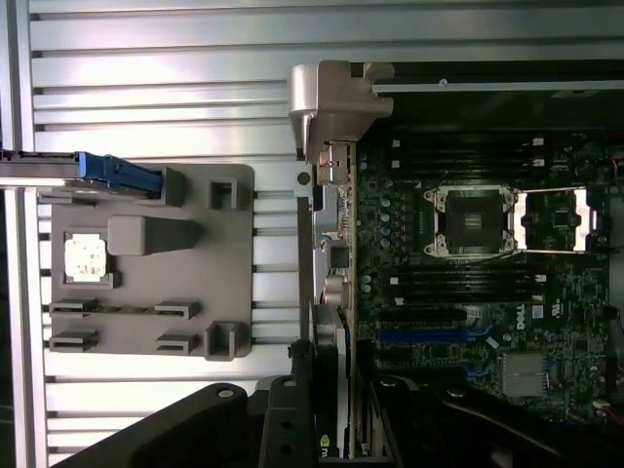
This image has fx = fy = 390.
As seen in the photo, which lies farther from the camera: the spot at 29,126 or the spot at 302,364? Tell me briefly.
The spot at 29,126 is further.
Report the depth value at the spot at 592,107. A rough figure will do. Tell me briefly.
About 313 millimetres from the camera.
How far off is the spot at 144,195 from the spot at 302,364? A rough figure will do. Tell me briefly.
They're about 292 millimetres apart.
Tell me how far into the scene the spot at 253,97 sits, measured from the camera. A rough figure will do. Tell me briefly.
I'd say 412 millimetres.
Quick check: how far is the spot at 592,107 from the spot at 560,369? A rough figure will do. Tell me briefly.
Close to 261 millimetres.
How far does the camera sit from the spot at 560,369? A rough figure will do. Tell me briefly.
399 millimetres or so.
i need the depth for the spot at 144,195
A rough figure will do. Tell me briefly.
360 millimetres from the camera.
